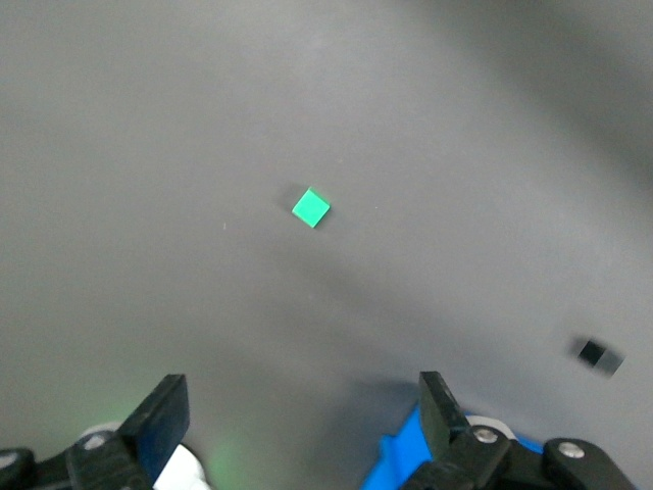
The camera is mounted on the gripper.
Operator: How far is the spot at pixel (361, 392) from me, looking through this camera?
Robot: Maybe 62.4 centimeters.
Operator: Find the depth of the spot at pixel (319, 415).
Robot: Around 63.6 centimeters.
Operator: From this vantage point, how far off is the spot at pixel (568, 419)?
Robot: Roughly 63.4 centimeters from the viewpoint.
Operator: Give me the depth of the spot at pixel (54, 360).
Robot: Its depth is about 61.5 centimeters.
